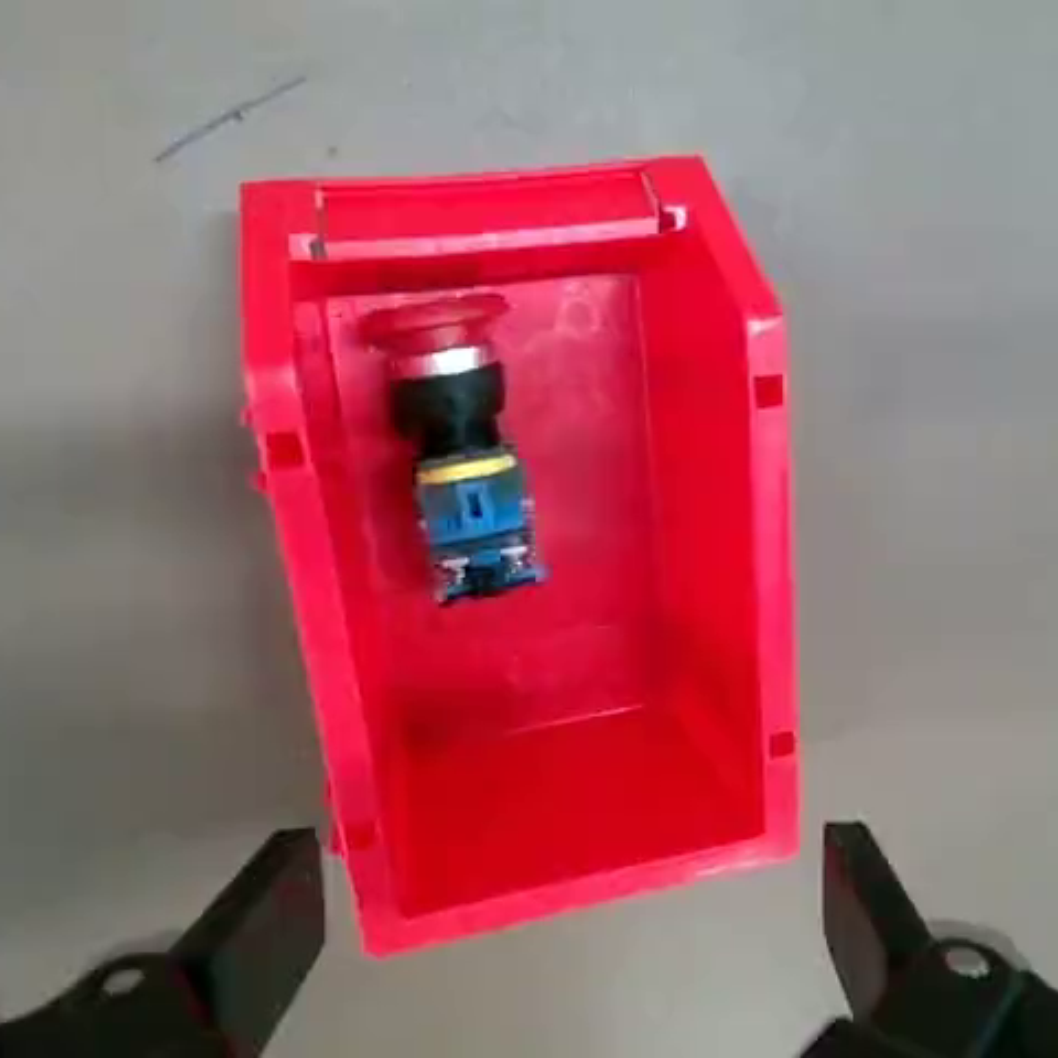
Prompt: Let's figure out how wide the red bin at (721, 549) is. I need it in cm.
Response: 11 cm

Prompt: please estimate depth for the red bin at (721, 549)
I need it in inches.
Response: 8 in

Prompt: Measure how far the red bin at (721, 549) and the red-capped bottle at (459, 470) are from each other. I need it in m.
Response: 0.07 m

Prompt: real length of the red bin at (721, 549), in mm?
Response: 181 mm

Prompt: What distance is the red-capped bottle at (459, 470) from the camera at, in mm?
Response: 219 mm

